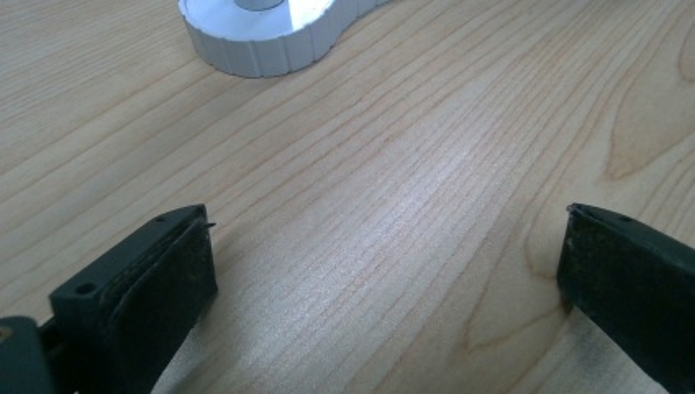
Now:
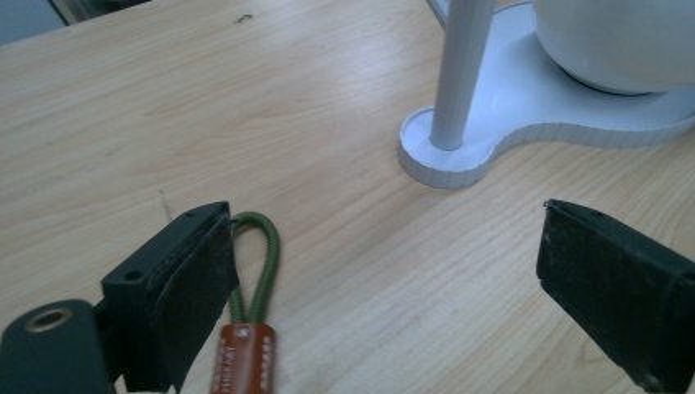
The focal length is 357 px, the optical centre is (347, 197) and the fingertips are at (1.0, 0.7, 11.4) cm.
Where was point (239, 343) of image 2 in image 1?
out of view
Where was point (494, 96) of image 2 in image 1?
out of view
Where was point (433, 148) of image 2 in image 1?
[236, 9]
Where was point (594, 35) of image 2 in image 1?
out of view
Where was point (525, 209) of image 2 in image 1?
[392, 97]
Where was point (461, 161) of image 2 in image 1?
[282, 25]
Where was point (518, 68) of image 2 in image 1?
out of view
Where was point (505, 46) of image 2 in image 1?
out of view
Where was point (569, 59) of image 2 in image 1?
out of view
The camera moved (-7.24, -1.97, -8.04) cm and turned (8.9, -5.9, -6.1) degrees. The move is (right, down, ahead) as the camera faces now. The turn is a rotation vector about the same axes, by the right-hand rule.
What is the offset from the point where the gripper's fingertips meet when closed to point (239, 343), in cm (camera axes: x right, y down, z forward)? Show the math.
Match in image 1: out of view, so can't triangulate
Estimated depth ≈ 15.7 cm
Right of the camera = (x - centre x) · depth / focal length = (239 - 347) · 15.7 / 357 = -4.7 cm
Down from the camera = (y - centre y) · depth / focal length = (343 - 197) · 15.7 / 357 = 6.4 cm
From the fingertips = (right, down, depth) - fingertips = (-4.7, 6.4, 15.7) - (1.0, 0.7, 11.4) = (-5.7, 5.7, 4.3) cm
Between the fingers? no
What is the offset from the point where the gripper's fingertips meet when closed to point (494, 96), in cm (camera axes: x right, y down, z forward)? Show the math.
Match in image 1: out of view, so can't triangulate
Estimated depth ≈ 24.6 cm
Right of the camera = (x - centre x) · depth / focal length = (494 - 347) · 24.6 / 357 = 10.1 cm
Down from the camera = (y - centre y) · depth / focal length = (96 - 197) · 24.6 / 357 = -7.0 cm
From the fingertips = (right, down, depth) - fingertips = (10.1, -7.0, 24.6) - (1.0, 0.7, 11.4) = (9.1, -7.7, 13.2) cm
Between the fingers? no
